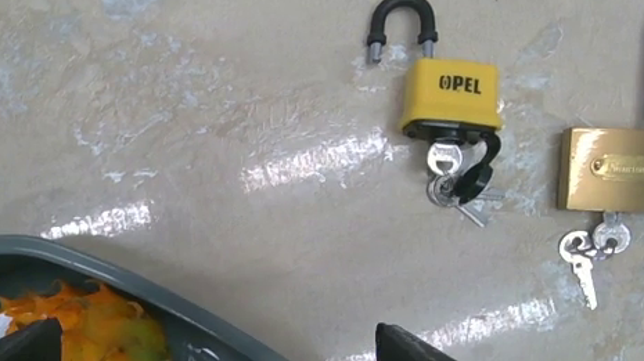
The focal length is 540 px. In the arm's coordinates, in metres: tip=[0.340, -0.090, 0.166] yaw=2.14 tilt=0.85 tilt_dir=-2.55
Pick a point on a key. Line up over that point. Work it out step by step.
Key: pixel (576, 242)
Where the gripper would land: (231, 294)
Gap right in the image ≈ 0.193 m
Gap up in the image ≈ 0.029 m
Image right, in the arm's axes = (cos(yaw), sin(yaw)) = (cos(2.14), sin(2.14)) = (-0.539, 0.842)
Image up, in the arm's axes = (-sin(yaw), cos(yaw)) = (-0.842, -0.539)
Move = gap right × image right + gap up × image up = 0.193 × (-0.539, 0.842) + 0.029 × (-0.842, -0.539) = (-0.128, 0.147) m
Goal = tip + move = (0.340, -0.090) + (-0.128, 0.147) = (0.212, 0.057) m
Length of the move = √((-0.128)² + 0.147²) = 0.195 m
Lined up before moving (within 0.02 m)? 0.195 ≥ 0.02, so no
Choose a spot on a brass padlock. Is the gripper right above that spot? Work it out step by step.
Brass padlock: pixel (614, 169)
Where the gripper would land: (231, 294)
Gap right in the image ≈ 0.204 m
Gap up in the image ≈ 0.069 m
Image right, in the arm's axes = (cos(yaw), sin(yaw)) = (cos(2.14), sin(2.14)) = (-0.539, 0.842)
Image up, in the arm's axes = (-sin(yaw), cos(yaw)) = (-0.842, -0.539)
Move = gap right × image right + gap up × image up = 0.204 × (-0.539, 0.842) + 0.069 × (-0.842, -0.539) = (-0.168, 0.135) m
Goal = tip + move = (0.340, -0.090) + (-0.168, 0.135) = (0.172, 0.045) m
Length of the move = √((-0.168)² + 0.135²) = 0.216 m
Lined up (within 0.02 m)? 0.216 ≥ 0.02, so no
